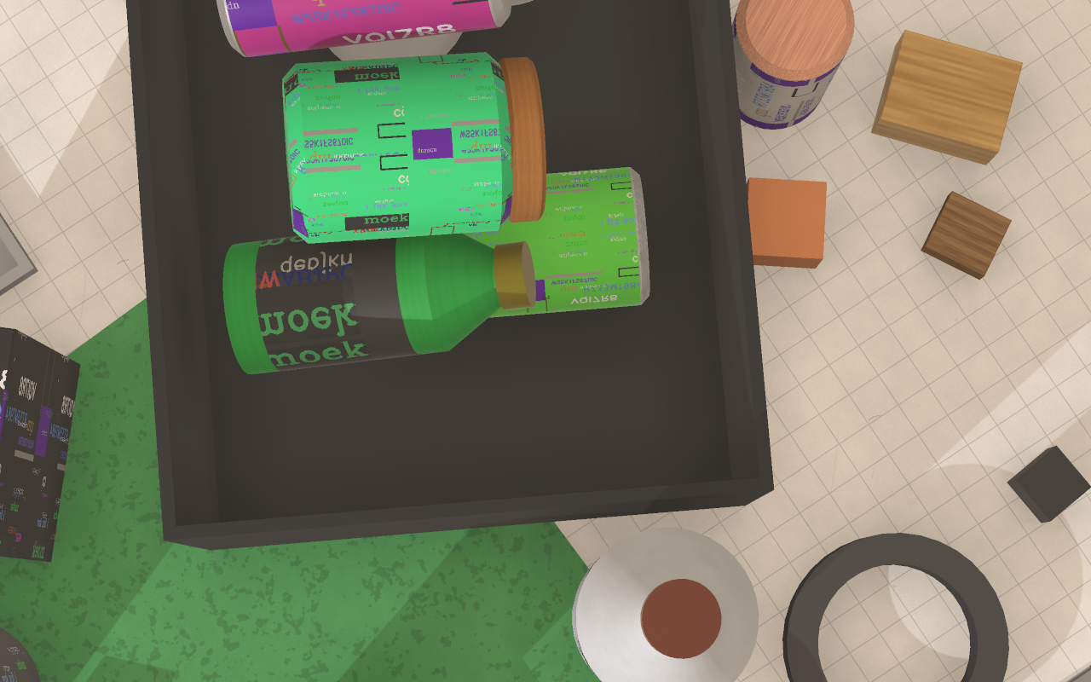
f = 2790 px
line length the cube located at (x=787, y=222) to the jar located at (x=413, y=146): 0.22 m
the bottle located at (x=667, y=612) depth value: 1.05 m
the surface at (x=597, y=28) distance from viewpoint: 1.38 m
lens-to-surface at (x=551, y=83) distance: 1.37 m
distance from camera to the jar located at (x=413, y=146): 1.19 m
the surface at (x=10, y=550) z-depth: 1.25 m
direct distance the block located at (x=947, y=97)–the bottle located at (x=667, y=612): 0.39 m
